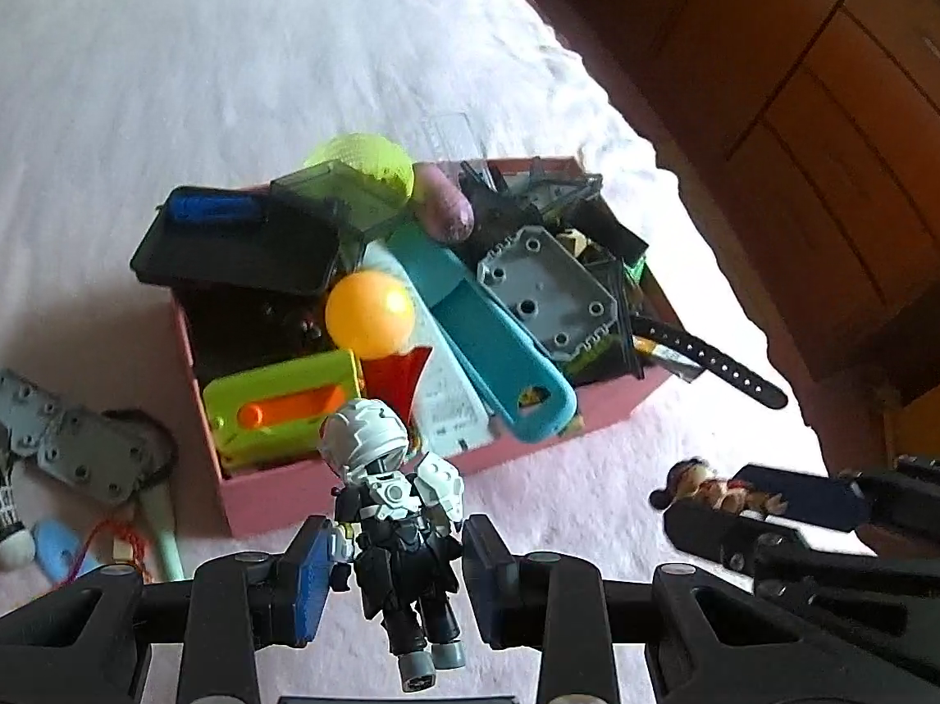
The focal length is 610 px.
Measured across, the orange ball comes to 3.9 centimeters.
The pink box at (275,497) and the orange ball at (371,309) are 9.8 centimeters apart.
